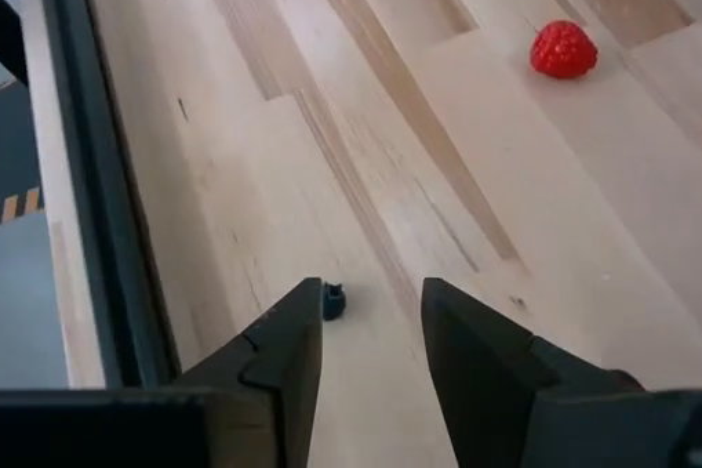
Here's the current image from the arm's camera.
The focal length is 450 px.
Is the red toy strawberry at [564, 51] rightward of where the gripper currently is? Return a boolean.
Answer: True
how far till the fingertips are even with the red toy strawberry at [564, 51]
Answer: 0.113 meters.
